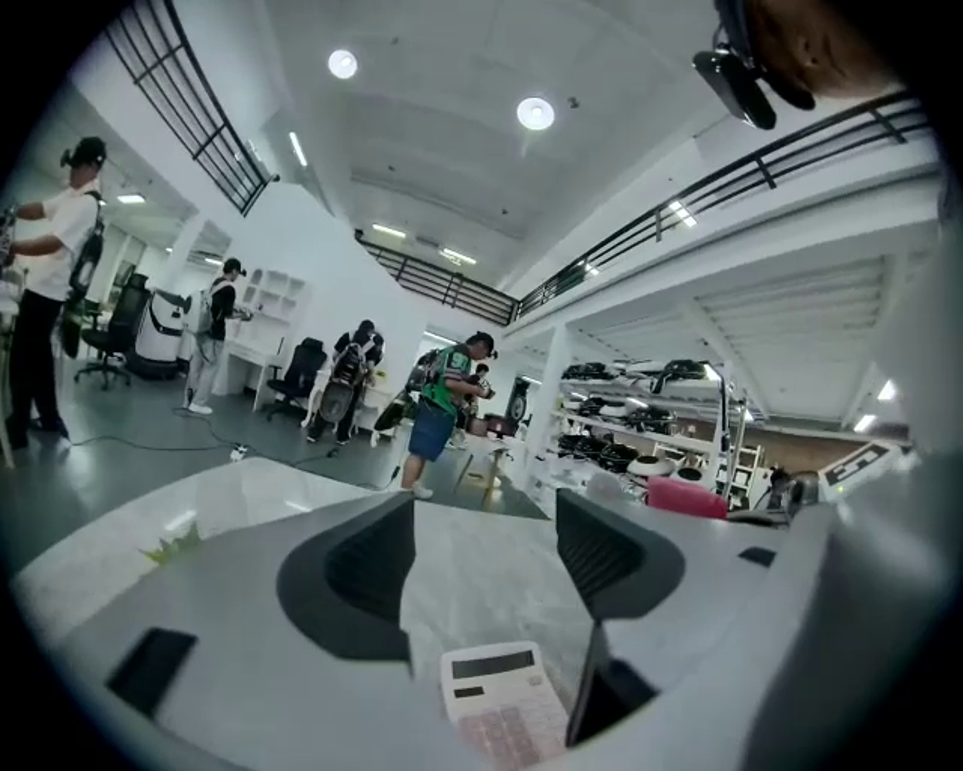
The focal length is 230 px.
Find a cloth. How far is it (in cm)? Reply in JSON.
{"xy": [432, 426], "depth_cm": 174.3}
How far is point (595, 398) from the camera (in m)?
2.348
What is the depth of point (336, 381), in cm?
241.5
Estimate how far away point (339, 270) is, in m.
2.751
